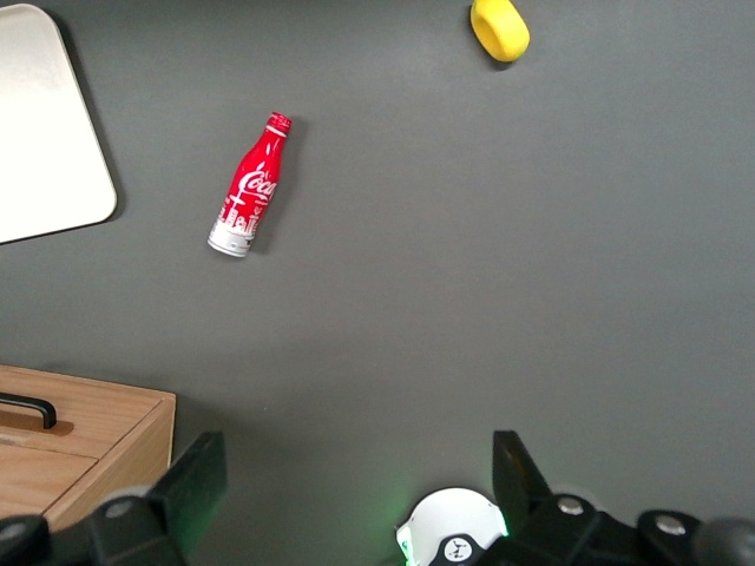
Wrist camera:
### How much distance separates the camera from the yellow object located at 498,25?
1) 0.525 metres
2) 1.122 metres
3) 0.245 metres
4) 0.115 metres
1) 0.525 metres

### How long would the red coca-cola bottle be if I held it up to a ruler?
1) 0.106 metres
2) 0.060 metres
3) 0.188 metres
3) 0.188 metres

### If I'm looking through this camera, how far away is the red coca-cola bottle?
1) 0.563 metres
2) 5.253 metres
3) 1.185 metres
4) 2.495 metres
1) 0.563 metres

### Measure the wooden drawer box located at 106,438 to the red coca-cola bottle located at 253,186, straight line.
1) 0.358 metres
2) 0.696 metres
1) 0.358 metres

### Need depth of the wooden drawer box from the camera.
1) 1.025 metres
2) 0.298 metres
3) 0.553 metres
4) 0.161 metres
3) 0.553 metres

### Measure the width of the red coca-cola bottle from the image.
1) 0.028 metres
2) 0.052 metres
2) 0.052 metres

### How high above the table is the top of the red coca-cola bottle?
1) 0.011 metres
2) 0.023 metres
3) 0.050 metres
3) 0.050 metres

